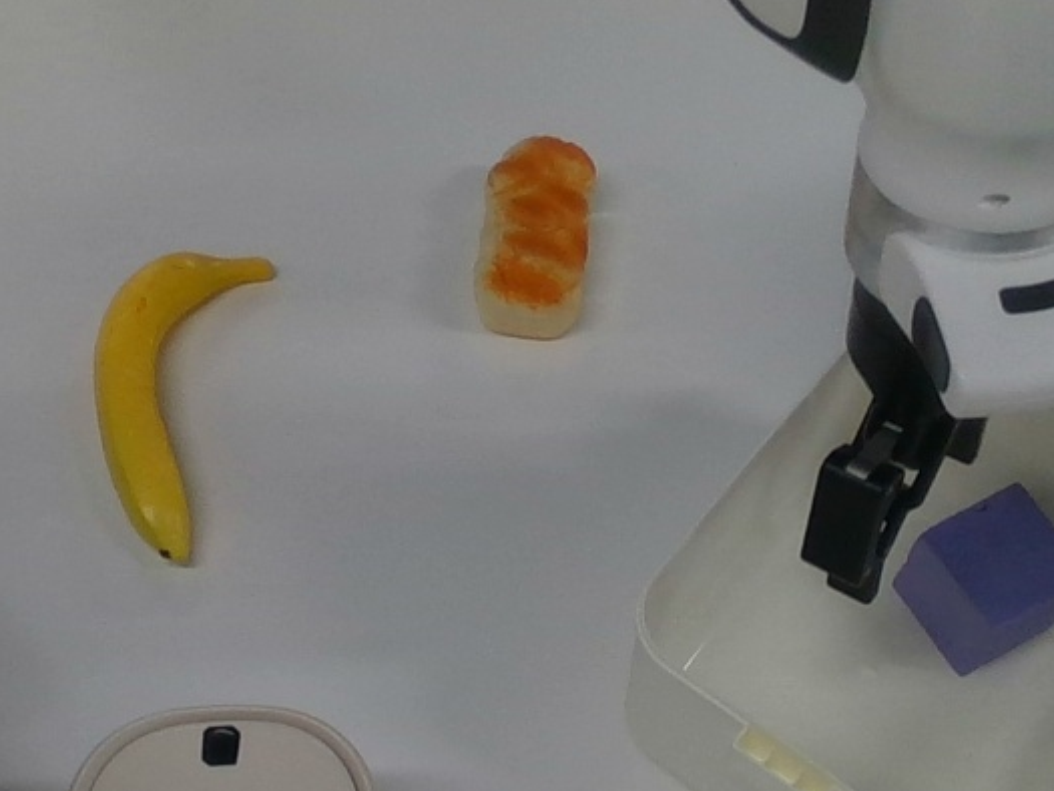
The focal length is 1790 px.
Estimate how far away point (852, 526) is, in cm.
70.8
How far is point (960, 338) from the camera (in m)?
0.600
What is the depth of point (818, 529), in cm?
72.3
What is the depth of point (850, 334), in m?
0.700
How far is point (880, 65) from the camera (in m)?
0.584
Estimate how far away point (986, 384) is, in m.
0.597
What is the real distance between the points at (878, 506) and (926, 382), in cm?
5.2
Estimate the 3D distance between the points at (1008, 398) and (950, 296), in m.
0.040
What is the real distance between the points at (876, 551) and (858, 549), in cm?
2.6
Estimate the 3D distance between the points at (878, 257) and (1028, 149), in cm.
7.5
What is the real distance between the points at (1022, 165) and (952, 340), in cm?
6.0
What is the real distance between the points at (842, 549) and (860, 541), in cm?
1.8
